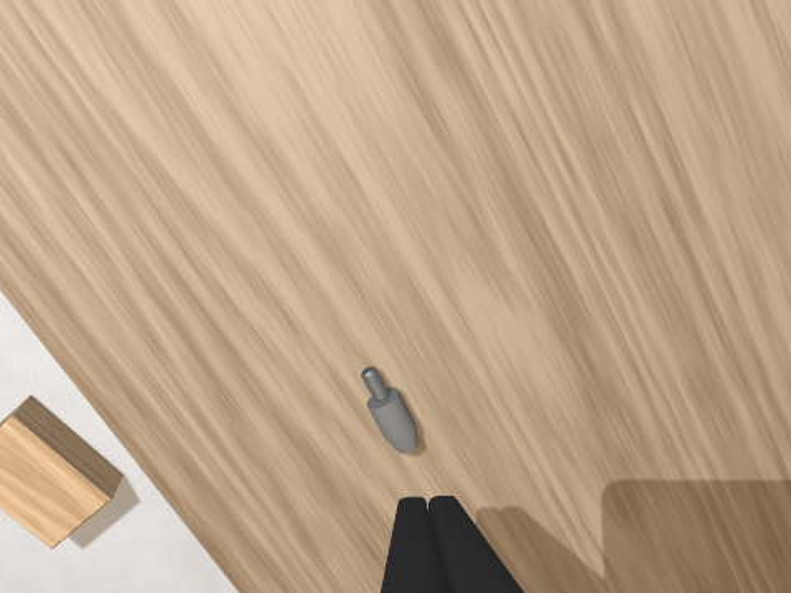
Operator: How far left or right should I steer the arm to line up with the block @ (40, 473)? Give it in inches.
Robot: left: 4.5 in
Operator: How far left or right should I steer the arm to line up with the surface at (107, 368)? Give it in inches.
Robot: left: 3.6 in
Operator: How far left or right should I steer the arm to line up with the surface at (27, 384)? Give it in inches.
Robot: left: 4.7 in
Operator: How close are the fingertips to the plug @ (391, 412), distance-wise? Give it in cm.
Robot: 5.5 cm
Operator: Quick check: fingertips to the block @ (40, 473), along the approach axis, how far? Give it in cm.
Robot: 5.3 cm
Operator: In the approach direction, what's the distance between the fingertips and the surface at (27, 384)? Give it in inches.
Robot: 2.7 in
